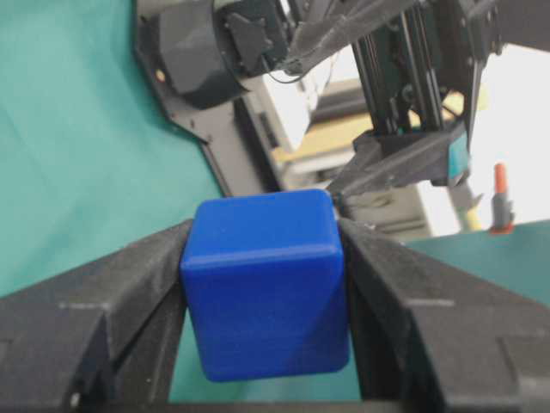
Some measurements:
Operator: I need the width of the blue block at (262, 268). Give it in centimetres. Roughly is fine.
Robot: 4 cm
